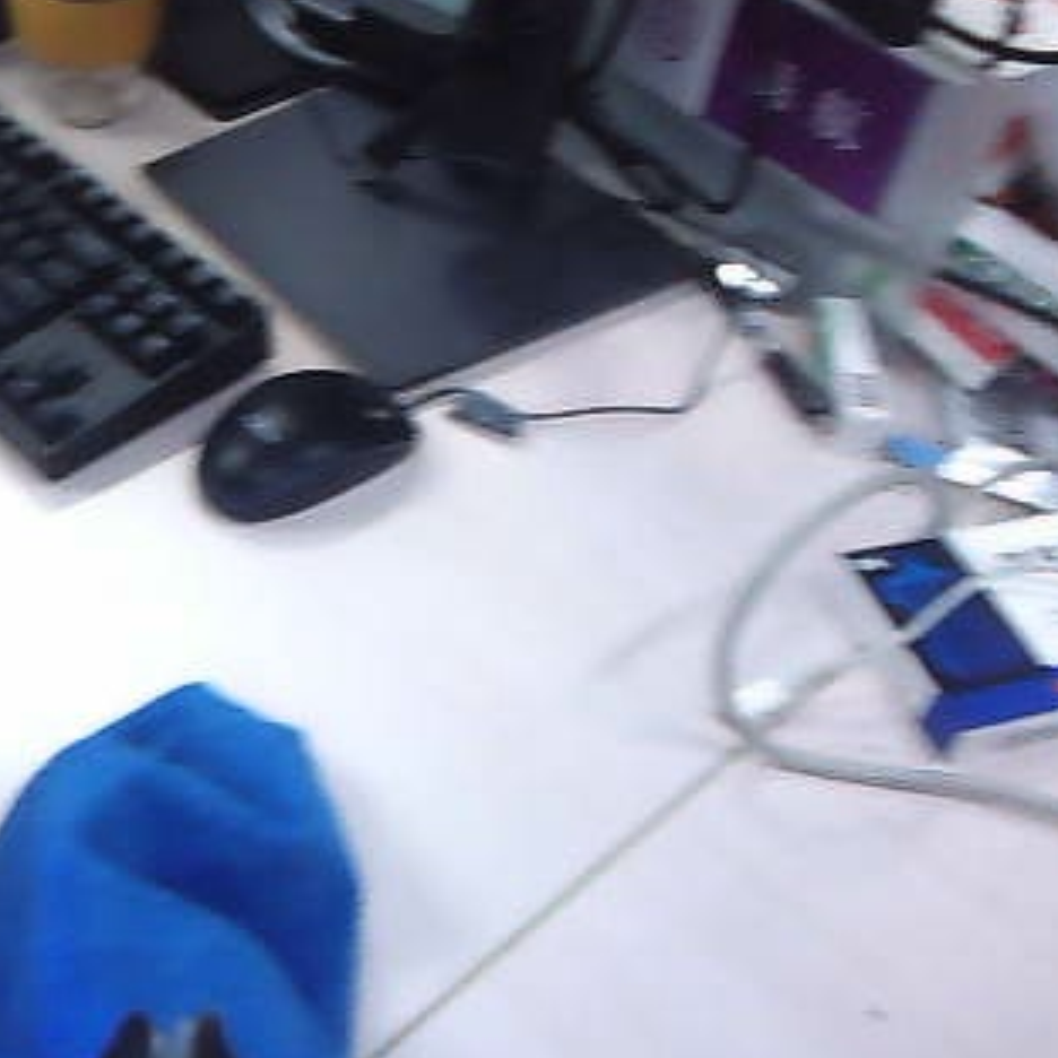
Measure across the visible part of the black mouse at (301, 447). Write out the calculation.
Physical span: about 5.9 cm
Endpoints: (269, 382), (326, 497)
Span in pixels = sqrt((326 - 269)^2 + (497 - 382)^2) = 128 px
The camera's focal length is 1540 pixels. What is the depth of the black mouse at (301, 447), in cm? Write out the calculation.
Depth = focal length * physical span / span in pixels = 1540 * 5.9 / 128 = 71.0 cm
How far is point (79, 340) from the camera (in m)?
0.71
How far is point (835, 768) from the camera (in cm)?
61.1
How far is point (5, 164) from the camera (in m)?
0.79
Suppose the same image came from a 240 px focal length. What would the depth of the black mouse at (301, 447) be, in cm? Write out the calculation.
Depth = focal length * physical span / span in pixels = 240 * 5.9 / 128 = 11.1 cm
